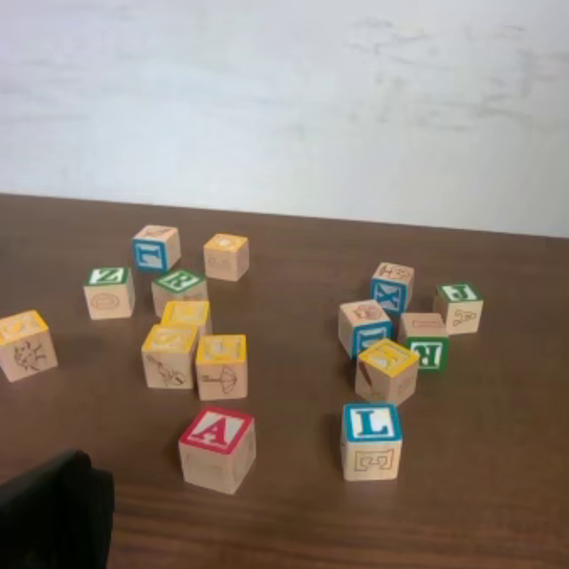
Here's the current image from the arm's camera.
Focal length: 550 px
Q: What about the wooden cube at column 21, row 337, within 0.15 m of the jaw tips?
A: no
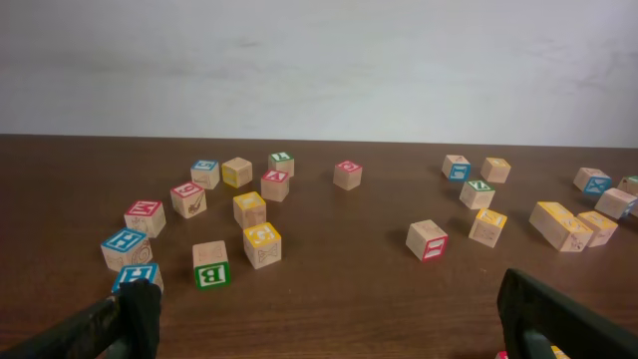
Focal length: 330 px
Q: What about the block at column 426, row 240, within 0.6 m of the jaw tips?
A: yes
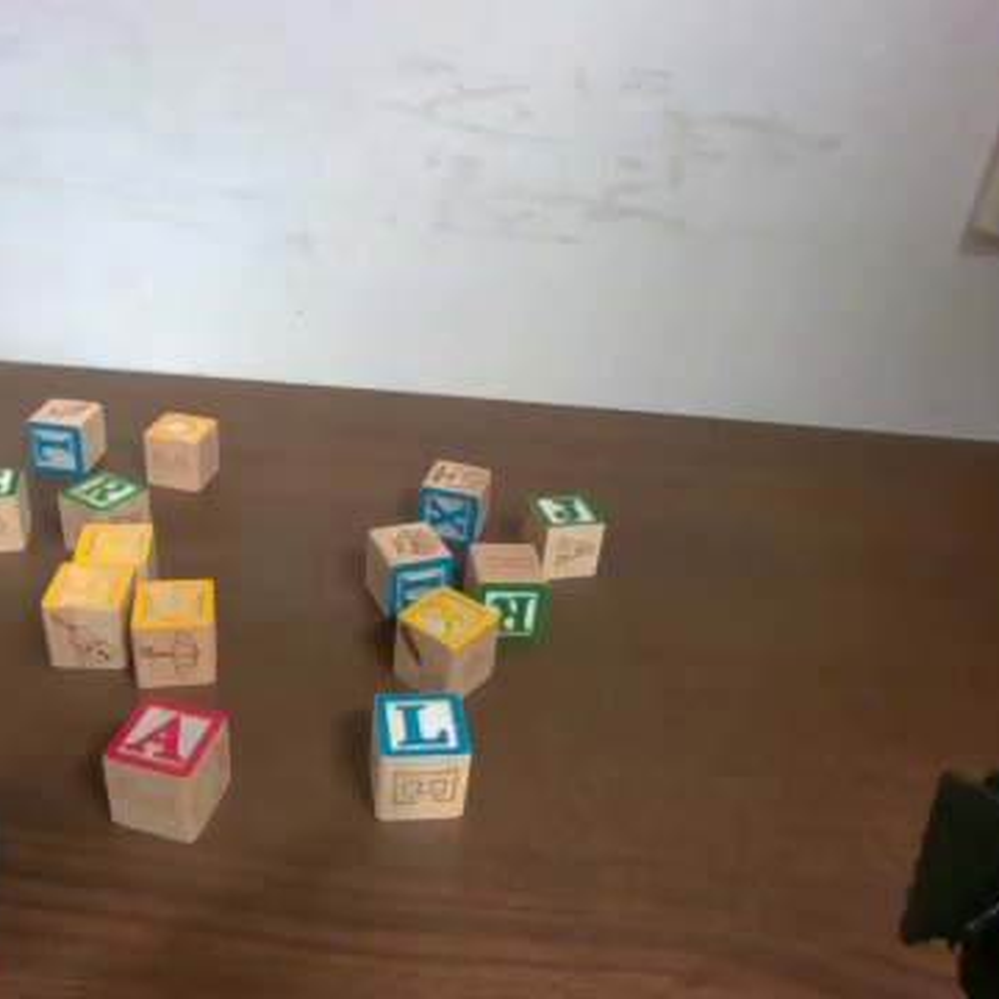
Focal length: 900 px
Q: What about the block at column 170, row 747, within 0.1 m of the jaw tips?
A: no
